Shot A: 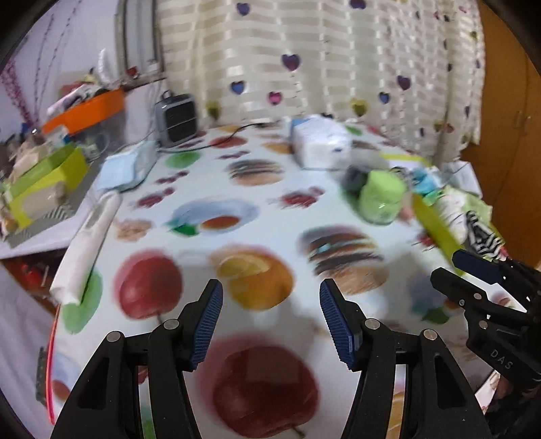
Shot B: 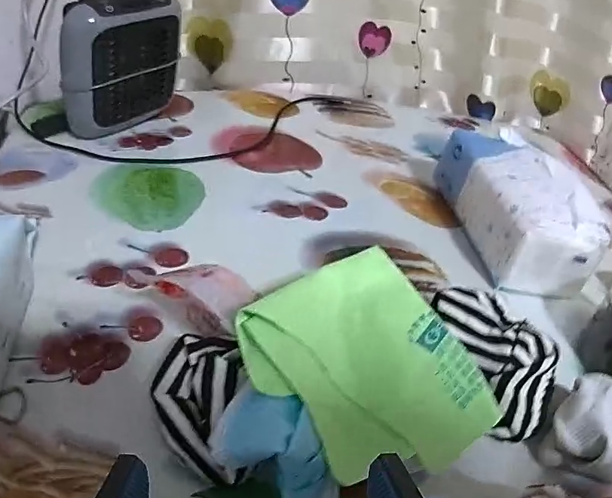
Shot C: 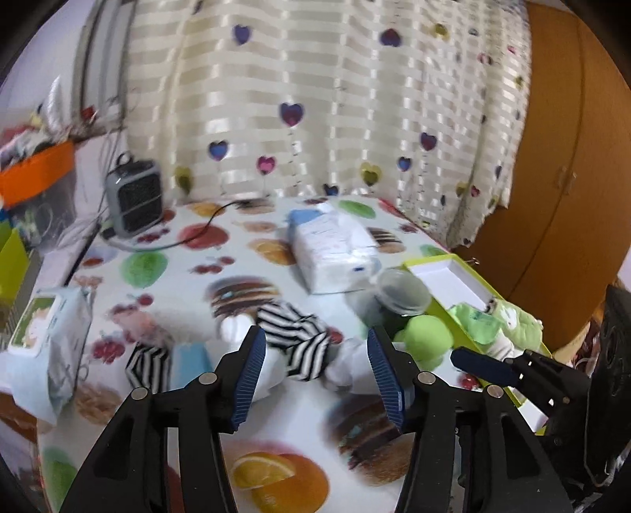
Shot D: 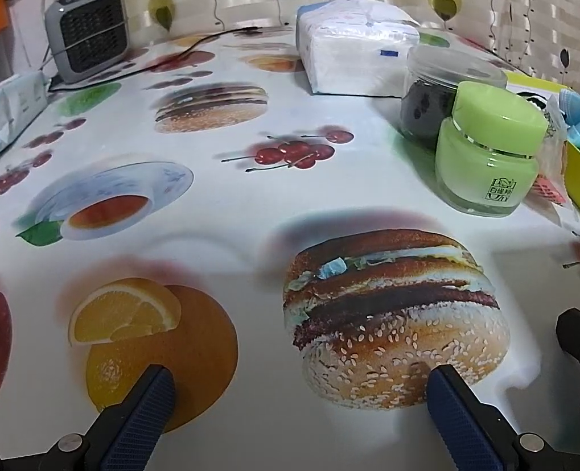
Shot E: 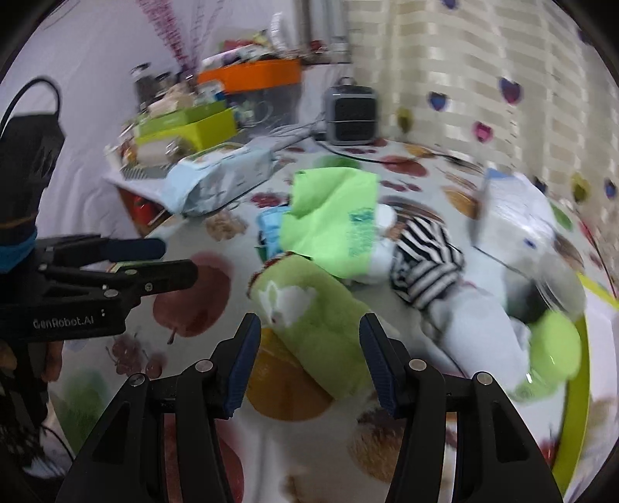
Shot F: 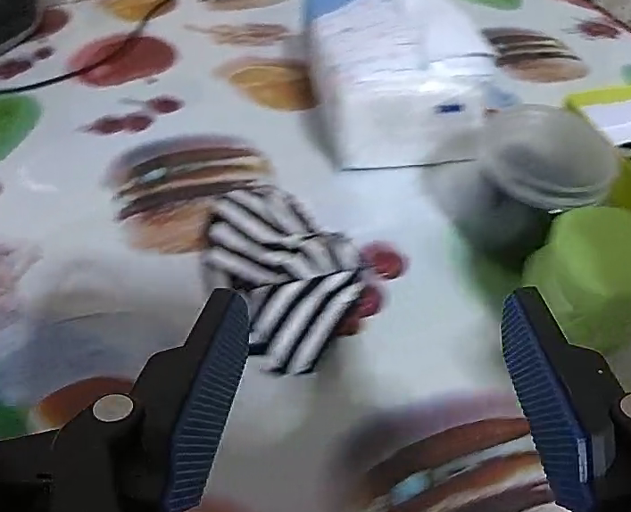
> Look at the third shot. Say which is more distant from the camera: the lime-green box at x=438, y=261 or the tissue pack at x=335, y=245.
the lime-green box
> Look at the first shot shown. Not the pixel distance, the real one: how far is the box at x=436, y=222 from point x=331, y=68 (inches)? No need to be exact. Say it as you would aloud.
twenty-three inches
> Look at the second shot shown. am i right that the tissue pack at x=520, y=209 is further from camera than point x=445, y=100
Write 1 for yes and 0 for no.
0
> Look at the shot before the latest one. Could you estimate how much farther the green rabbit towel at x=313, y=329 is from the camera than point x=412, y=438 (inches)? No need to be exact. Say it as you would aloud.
four inches
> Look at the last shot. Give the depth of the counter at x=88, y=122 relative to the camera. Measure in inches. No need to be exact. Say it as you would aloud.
fourteen inches
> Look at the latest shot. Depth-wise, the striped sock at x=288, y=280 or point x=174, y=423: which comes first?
point x=174, y=423
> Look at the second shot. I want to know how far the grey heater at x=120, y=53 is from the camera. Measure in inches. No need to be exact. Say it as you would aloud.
fourteen inches
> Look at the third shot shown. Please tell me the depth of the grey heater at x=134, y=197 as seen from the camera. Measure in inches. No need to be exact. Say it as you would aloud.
thirteen inches
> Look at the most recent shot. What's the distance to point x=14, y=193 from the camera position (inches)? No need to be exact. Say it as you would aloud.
twelve inches
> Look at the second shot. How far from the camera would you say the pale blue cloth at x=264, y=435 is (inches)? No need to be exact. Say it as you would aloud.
six inches
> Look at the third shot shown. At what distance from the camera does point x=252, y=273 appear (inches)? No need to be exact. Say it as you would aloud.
thirteen inches
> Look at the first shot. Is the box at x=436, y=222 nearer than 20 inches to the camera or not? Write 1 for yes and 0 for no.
1
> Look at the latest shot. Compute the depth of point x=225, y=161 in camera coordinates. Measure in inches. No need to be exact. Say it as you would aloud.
thirteen inches
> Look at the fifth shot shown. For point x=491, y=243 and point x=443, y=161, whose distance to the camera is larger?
point x=443, y=161
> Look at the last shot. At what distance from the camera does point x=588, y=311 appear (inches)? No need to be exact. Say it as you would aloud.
seven inches
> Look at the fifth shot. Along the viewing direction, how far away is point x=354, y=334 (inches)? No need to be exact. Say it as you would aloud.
five inches
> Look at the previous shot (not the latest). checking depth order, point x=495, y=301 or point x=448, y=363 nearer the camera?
point x=495, y=301
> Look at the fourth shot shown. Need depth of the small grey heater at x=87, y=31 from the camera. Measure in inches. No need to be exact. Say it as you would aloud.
fourteen inches
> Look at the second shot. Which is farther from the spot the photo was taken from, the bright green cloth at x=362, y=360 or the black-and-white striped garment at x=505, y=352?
the black-and-white striped garment
